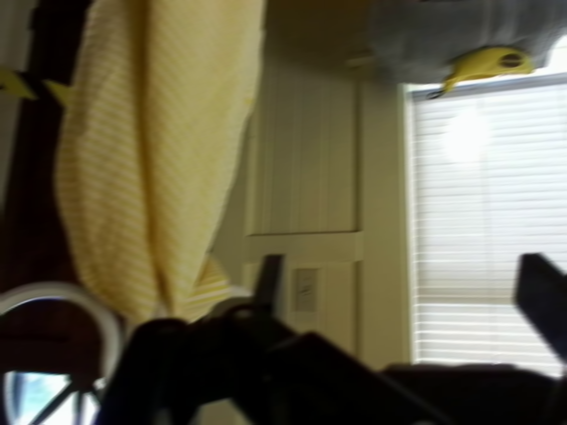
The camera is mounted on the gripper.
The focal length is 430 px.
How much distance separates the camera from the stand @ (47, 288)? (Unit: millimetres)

428 mm

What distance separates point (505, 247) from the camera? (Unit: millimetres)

1003 mm

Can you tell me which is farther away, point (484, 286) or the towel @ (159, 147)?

point (484, 286)

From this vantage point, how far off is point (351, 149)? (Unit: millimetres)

1185 mm

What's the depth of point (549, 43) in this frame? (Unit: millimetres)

859 mm

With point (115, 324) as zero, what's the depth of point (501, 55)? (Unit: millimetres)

442 mm

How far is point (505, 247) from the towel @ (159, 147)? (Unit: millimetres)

930 mm

